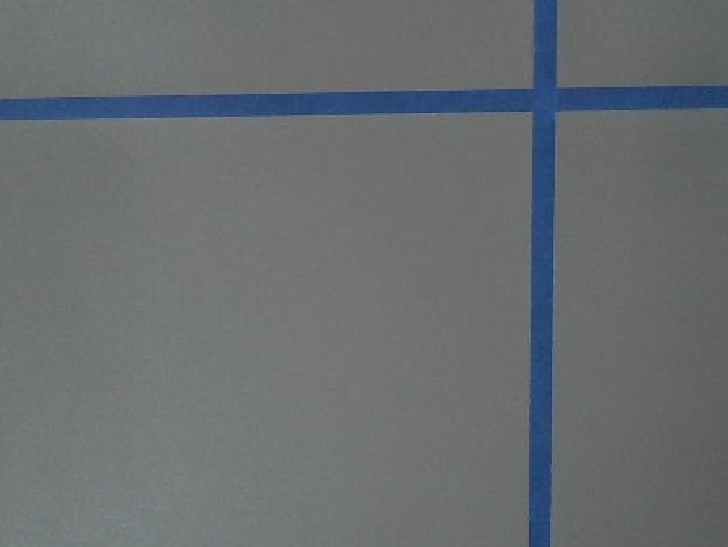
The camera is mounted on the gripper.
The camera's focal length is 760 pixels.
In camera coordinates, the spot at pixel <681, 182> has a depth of 33.8 cm.
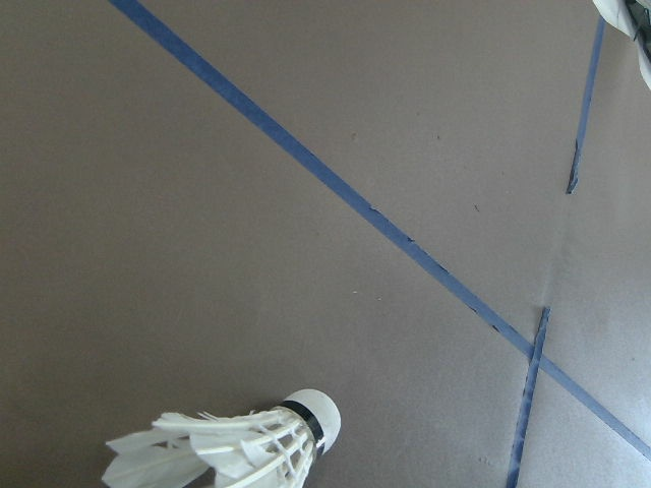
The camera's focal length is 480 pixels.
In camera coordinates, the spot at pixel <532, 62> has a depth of 40.8 cm.
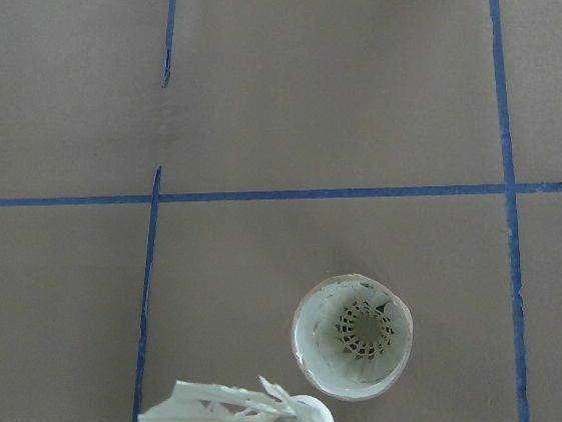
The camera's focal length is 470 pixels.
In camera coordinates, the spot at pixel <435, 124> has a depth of 49.8 cm.
